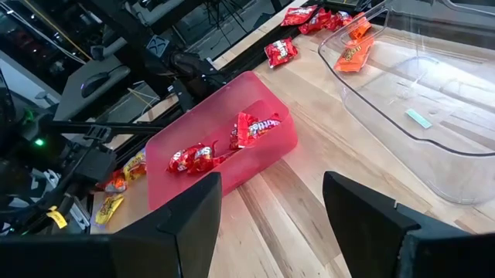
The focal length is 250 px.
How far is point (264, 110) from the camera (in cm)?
49.3
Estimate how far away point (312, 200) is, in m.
0.33
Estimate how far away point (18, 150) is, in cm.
37.1
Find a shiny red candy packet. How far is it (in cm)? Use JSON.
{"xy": [281, 50], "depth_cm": 57.2}
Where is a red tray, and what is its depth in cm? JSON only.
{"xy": [205, 124], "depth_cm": 51.9}
